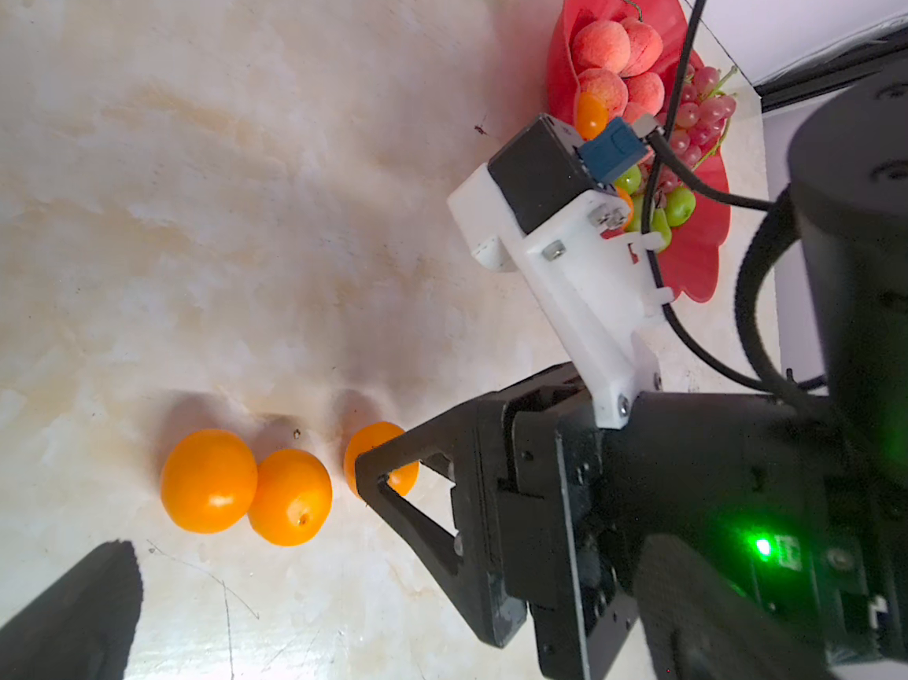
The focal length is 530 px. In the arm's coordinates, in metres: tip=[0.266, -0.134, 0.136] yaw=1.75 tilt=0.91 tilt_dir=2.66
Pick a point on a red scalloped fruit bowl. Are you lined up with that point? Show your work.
Red scalloped fruit bowl: pixel (688, 263)
Spot straight below the gripper: (183, 493)
Gap right in the picture: about 0.381 m
Gap up in the picture: about 0.122 m
Picture right, in the arm's axes = (cos(yaw), sin(yaw)) = (cos(1.75), sin(1.75)) = (-0.178, 0.984)
Picture up, in the arm's axes = (-sin(yaw), cos(yaw)) = (-0.984, -0.178)
Move = gap right * picture right + gap up * picture up = 0.381 * (-0.178, 0.984) + 0.122 * (-0.984, -0.178) = (-0.188, 0.353) m
New position = tip + move = (0.266, -0.134) + (-0.188, 0.353) = (0.078, 0.219) m
Length of the move = sqrt((-0.188)^2 + 0.353^2) = 0.400 m
Lined up (within 0.02 m)? 0.400 >= 0.02, so no
